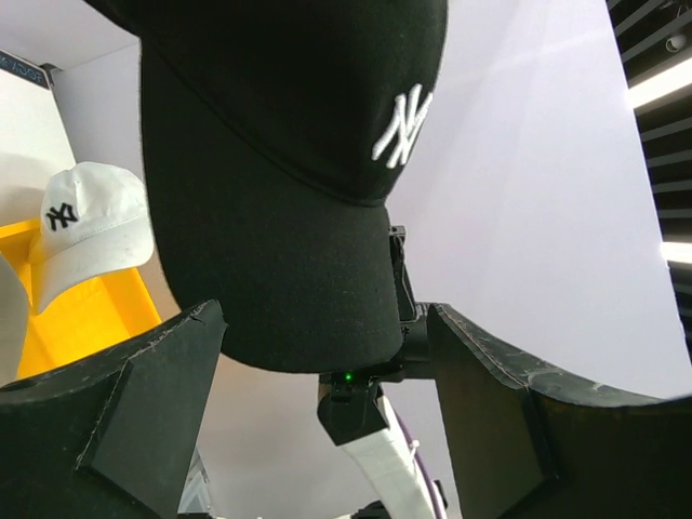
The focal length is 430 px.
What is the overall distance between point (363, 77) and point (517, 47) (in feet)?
2.326

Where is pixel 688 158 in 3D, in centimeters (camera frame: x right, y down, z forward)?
(168.5, -50.6, 201.9)

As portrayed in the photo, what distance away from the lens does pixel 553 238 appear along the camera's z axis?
0.735 m

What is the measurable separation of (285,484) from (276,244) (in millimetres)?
813

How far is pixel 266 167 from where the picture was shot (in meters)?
0.153

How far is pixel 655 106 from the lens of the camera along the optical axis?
202.1 centimetres

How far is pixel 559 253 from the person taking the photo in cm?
73.6

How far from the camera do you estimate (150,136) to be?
0.483ft

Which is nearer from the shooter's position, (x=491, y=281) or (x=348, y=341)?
(x=348, y=341)

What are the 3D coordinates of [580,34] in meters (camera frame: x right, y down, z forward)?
(0.404, -0.383, 0.701)

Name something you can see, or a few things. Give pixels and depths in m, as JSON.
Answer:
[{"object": "white NY cap", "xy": [88, 222], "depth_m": 0.523}]

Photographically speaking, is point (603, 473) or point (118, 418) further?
point (118, 418)

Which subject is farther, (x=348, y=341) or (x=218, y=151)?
(x=348, y=341)

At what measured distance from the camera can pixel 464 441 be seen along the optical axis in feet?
0.345

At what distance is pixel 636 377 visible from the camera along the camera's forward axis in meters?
0.742

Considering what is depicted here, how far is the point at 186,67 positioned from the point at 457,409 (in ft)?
0.446

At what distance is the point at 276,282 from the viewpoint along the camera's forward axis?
0.504 feet

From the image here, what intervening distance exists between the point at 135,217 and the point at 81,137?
0.370m
